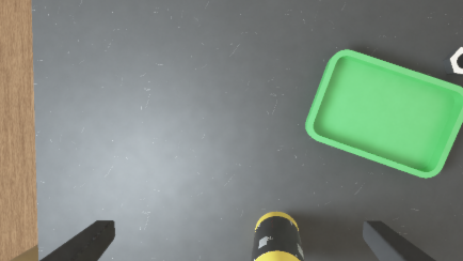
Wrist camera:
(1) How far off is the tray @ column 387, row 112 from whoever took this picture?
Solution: I'd estimate 32.2 cm.
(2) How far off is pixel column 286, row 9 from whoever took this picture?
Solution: I'd estimate 32.4 cm.
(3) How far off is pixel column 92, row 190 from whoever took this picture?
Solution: I'd estimate 36.7 cm.
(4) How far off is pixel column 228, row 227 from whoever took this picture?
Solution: I'd estimate 35.5 cm.
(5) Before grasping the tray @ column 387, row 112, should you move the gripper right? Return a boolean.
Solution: True
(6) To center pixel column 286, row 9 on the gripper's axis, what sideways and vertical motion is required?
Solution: 5.1 cm to the right and 14.1 cm up should do it.
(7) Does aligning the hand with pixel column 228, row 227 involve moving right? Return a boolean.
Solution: False
